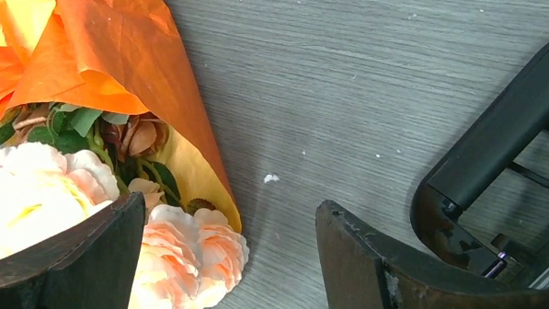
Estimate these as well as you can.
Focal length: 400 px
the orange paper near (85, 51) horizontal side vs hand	left
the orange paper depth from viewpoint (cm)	19.8
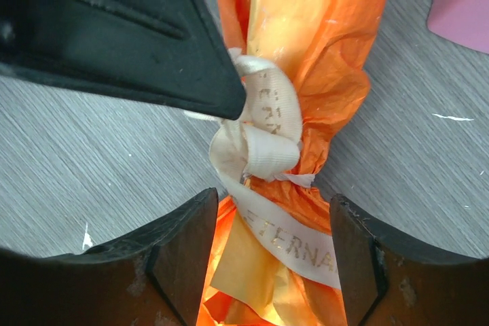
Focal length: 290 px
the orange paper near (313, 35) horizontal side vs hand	right
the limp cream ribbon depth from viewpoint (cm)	12.9
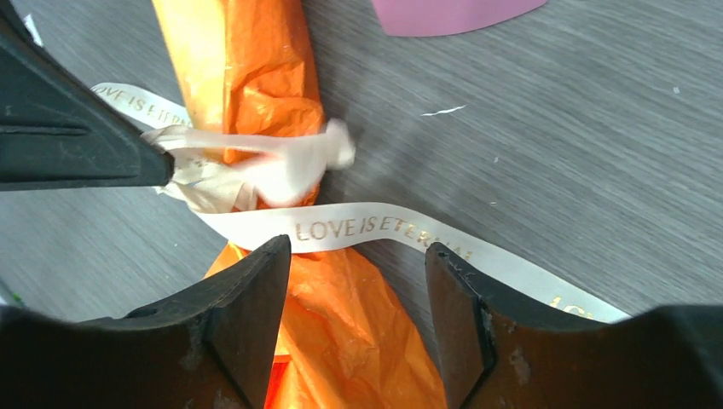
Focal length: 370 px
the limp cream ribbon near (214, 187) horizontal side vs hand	left
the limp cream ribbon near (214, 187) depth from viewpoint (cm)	18.9
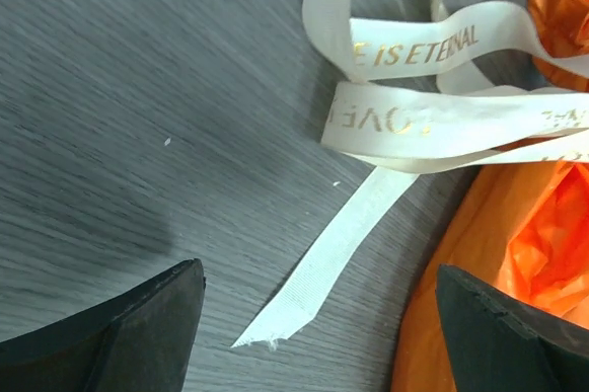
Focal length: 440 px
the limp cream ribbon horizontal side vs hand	right
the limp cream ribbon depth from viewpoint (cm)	16.1
